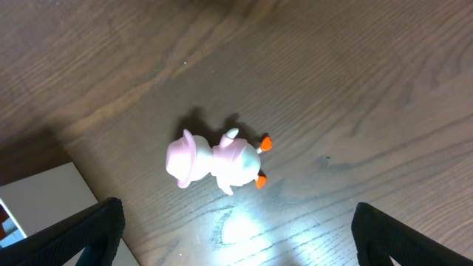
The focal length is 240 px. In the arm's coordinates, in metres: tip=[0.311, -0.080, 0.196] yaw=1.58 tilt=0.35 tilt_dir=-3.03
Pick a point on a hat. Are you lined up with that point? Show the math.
Hat: at (181, 148)
Spot straight below the gripper: (240, 152)
Offset right in the picture ≈ -0.064 m
Offset up in the picture ≈ 0.004 m
Picture right, in the arm's axes = (cos(yaw), sin(yaw)) = (cos(1.58), sin(1.58)) = (-0.009, 1.000)
Picture up, in the arm's axes = (-sin(yaw), cos(yaw)) = (-1.000, -0.009)
Move = offset right · picture right + offset up · picture up = -0.064 · (-0.009, 1.000) + 0.004 · (-1.000, -0.009) = (-0.003, -0.064) m
New position = tip + move = (0.311, -0.080) + (-0.003, -0.064) = (0.308, -0.144) m
Length of the move = √((-0.003)² + (-0.064)²) = 0.064 m
Lined up (within 0.02 m)? 0.064 ≥ 0.02, so no
